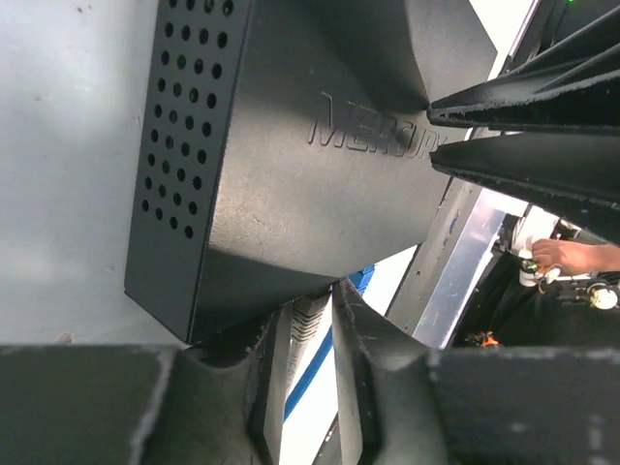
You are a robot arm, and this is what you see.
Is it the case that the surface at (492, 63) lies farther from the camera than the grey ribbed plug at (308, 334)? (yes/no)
yes
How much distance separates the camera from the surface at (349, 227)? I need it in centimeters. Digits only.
12.1
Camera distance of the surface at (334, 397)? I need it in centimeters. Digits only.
27.7
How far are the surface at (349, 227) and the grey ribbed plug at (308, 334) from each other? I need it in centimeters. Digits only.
4.5
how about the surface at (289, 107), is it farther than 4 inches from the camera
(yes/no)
no
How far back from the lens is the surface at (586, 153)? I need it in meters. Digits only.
0.104
